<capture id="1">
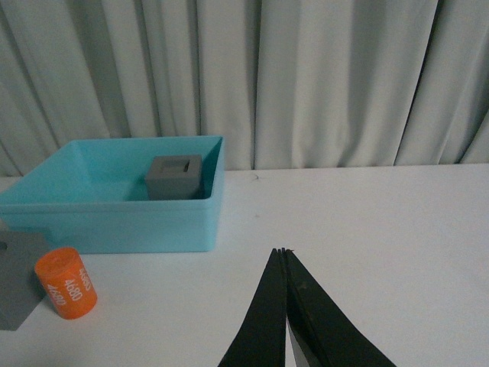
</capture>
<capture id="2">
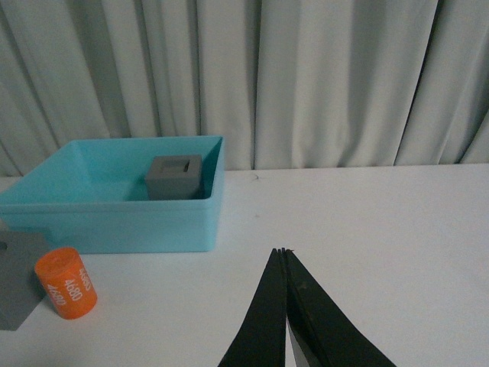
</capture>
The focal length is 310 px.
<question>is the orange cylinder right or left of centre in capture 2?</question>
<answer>left</answer>
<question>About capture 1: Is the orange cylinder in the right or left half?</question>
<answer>left</answer>
